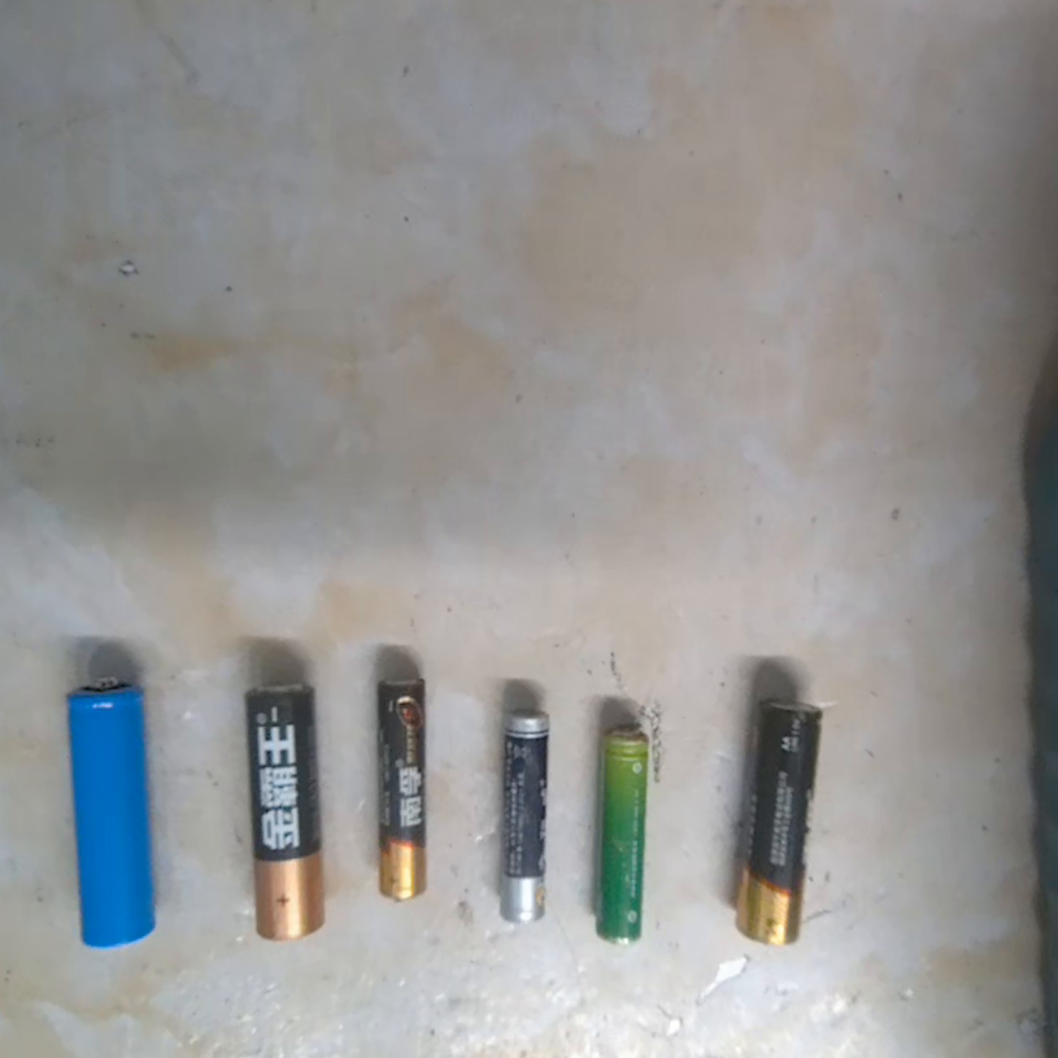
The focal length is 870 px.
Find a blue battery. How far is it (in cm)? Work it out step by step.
Position in the image: (109, 722)
Edge pixels: (103, 683), (120, 946)
Span in pixels = √((120 − 103)² + (946 − 683)²) = 264 px
Physical span ≈ 5.0 cm
Distance = focal length × physical span / span in pixels = 870 × 5.0 / 264 = 16.5 cm
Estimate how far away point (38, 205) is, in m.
0.174
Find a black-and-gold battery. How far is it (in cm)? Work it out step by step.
Position in the image: (404, 695)
Edge pixels: (401, 682), (401, 900)
Span in pixels = 900 − 682 = 218 px
Physical span ≈ 4.3 cm
Distance = focal length × physical span / span in pixels = 870 × 4.3 / 218 = 17.2 cm
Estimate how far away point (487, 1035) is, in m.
0.197
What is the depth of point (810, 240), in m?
0.189
